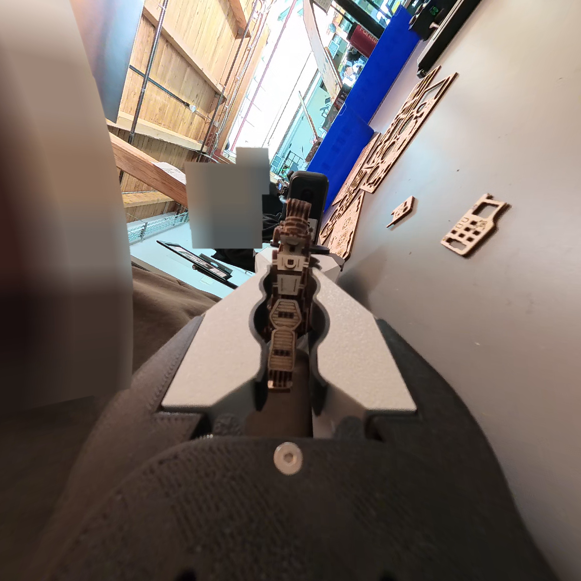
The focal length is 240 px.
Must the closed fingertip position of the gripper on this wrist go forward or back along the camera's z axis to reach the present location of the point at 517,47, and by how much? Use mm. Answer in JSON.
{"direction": "forward", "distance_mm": 58}

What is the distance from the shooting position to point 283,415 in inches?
9.09

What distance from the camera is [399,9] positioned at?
0.701m

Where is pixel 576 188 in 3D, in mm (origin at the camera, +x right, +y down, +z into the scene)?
(127, -46, 109)

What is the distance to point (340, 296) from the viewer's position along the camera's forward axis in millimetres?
106

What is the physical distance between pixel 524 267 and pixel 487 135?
5.47 inches

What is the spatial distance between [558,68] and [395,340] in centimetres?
21.9

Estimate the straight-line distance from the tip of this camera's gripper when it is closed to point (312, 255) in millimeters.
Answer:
103

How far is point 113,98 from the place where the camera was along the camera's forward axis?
2029mm

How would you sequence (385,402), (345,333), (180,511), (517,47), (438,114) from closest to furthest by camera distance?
(180,511) → (385,402) → (345,333) → (517,47) → (438,114)

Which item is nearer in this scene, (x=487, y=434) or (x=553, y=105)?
(x=487, y=434)

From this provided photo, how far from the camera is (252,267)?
1388 mm

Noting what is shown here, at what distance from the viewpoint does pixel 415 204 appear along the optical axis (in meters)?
0.236

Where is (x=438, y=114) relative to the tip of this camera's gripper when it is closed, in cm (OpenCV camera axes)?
(18.0, -19.9, 14.3)

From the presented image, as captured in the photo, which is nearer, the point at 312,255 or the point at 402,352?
the point at 402,352

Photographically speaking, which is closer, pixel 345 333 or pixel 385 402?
pixel 385 402

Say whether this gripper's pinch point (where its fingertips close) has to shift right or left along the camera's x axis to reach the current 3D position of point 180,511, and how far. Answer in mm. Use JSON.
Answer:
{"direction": "left", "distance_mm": 19}

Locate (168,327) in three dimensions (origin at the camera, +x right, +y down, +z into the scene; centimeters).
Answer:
(-14.6, 4.4, 29.3)

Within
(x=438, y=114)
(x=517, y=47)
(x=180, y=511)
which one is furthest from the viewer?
(x=438, y=114)

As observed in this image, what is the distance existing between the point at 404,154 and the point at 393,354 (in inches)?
14.12

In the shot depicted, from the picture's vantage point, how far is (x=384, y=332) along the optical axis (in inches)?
3.43

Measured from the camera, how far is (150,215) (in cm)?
492.8

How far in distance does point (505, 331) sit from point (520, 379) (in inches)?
0.86

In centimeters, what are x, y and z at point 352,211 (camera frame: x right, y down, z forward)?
(10.8, -13.7, 42.5)

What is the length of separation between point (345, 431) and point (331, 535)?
0.065ft

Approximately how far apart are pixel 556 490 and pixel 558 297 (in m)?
0.066

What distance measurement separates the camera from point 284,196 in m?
1.899
